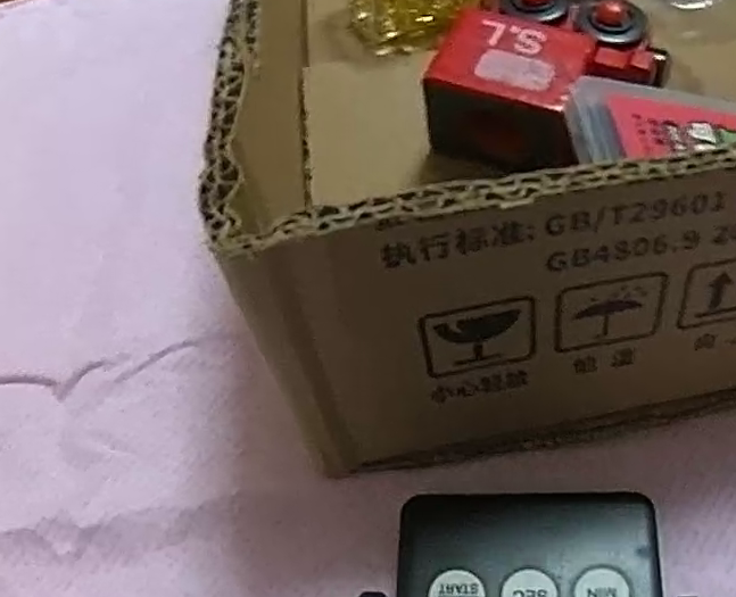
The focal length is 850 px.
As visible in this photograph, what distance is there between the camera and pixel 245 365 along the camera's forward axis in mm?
206

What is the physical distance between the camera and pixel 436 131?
20.7 cm

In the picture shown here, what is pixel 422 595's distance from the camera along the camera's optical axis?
0.141 meters

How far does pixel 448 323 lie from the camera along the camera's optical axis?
143 mm

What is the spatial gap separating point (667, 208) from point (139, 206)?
0.557ft

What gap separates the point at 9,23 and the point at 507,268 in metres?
0.309

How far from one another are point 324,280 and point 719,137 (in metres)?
0.101

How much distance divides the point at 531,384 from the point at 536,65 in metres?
0.080

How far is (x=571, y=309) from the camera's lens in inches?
5.68

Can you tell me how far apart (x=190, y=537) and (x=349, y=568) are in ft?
0.122

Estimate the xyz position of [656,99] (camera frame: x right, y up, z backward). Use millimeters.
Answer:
(63, 46, -179)

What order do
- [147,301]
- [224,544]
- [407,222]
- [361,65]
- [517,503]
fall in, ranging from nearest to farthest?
[407,222] < [517,503] < [224,544] < [147,301] < [361,65]

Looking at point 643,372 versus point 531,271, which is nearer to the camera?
point 531,271

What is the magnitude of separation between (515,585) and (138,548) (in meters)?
0.088

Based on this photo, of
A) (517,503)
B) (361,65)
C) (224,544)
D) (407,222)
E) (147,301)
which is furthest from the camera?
(361,65)

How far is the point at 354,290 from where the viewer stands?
133 mm

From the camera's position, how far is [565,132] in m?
0.190

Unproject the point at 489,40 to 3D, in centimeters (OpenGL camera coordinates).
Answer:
(2.8, 6.4, -20.0)

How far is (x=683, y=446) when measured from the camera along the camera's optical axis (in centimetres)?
17.4

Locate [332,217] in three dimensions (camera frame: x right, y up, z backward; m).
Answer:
(-0.005, 0.012, -0.125)

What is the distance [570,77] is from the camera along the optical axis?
191 millimetres

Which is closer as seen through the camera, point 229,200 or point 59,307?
point 229,200

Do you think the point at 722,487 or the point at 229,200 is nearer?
the point at 229,200
